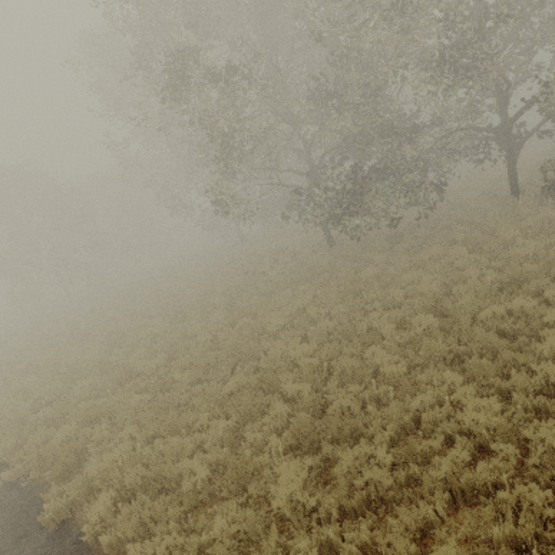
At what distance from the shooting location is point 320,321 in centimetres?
1332

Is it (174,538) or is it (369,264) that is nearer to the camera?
(174,538)

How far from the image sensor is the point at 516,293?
10194 mm

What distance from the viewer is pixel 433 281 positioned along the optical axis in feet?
42.8

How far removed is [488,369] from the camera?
730 cm

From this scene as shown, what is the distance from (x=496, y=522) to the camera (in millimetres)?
4761

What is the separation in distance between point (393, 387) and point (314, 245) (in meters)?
16.5

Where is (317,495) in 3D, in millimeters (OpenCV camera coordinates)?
(572, 2985, 6241)

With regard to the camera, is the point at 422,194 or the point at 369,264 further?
the point at 422,194

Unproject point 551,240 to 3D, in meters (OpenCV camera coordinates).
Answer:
(7.81, -1.06, 12.46)

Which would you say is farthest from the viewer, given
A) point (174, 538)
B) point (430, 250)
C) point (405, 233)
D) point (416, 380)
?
point (405, 233)

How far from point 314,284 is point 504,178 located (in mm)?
15064

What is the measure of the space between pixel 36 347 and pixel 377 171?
1892cm

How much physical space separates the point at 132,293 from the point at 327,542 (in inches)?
1096

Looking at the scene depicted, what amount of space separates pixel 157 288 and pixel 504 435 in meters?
27.0

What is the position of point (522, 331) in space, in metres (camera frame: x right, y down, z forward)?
(4.78, 1.06, 8.54)

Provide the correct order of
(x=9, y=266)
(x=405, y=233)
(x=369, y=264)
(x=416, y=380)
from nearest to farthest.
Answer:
(x=416, y=380), (x=369, y=264), (x=405, y=233), (x=9, y=266)

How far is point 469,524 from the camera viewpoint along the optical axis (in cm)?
520

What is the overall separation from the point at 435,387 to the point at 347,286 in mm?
7832

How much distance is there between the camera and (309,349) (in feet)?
34.7

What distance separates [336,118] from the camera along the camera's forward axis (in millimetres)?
18582

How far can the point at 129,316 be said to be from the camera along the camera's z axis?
77.5 ft

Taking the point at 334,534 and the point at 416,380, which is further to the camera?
the point at 416,380
